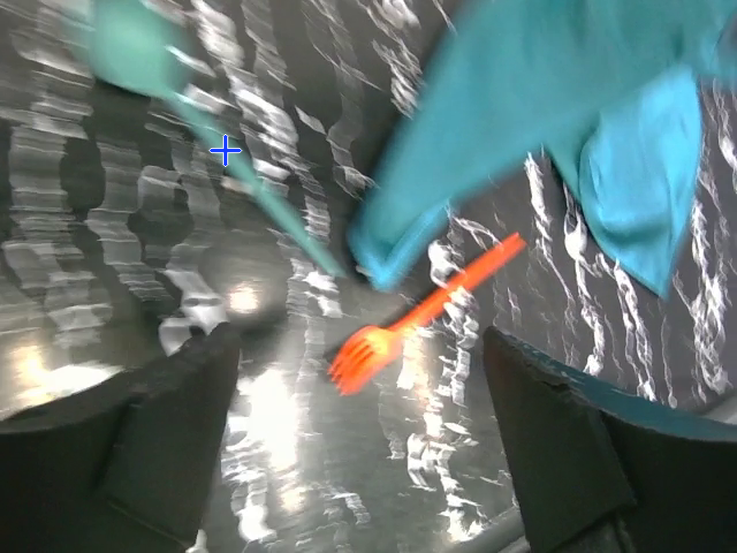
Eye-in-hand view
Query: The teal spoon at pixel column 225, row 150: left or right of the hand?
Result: Left
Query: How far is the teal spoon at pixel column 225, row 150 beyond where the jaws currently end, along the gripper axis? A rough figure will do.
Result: ~12 centimeters
